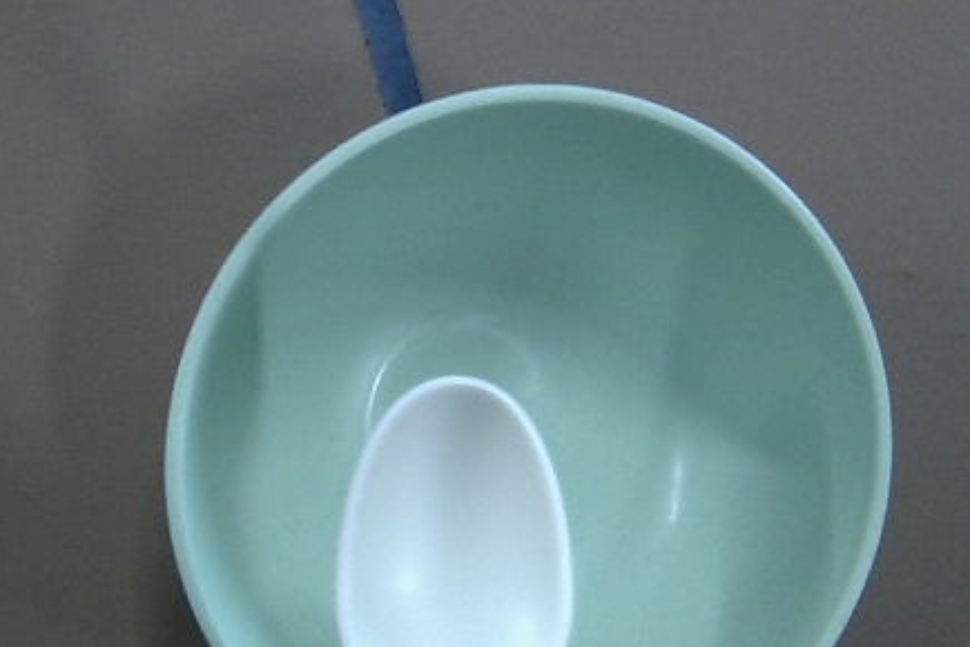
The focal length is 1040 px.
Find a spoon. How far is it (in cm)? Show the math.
Location: (453, 585)
Edges: (342, 642), (567, 642)
Apparent size = 567 - 342 = 225 px
Real size: about 3.2 cm
Distance = focal length * real size / apparent size = 1040 * 3.2 / 225 = 14.8 cm
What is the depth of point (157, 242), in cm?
23.3
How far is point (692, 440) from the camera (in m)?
0.229
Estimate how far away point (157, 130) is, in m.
0.231
